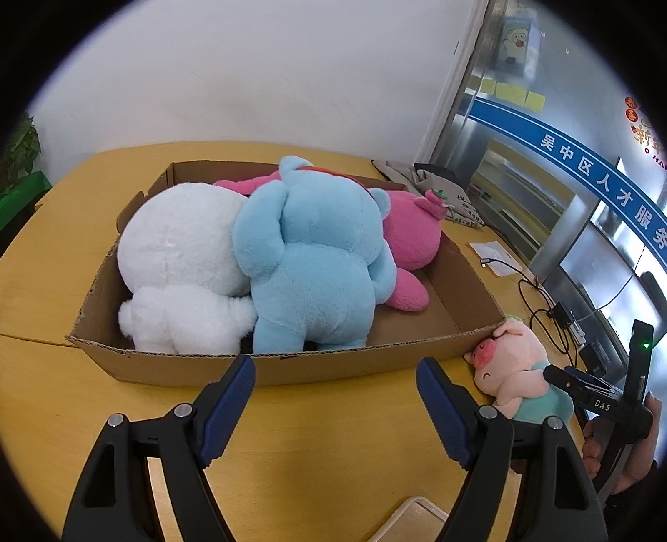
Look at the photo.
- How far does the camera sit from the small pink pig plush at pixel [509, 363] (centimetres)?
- The small pink pig plush at pixel [509, 363] sits about 23.3 cm away.
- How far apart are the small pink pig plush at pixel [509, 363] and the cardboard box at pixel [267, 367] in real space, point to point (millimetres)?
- Best guess: 258 mm.
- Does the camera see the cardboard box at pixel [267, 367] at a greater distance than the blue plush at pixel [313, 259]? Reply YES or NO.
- NO.
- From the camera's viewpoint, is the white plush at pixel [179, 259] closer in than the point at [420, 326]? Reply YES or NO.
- YES.
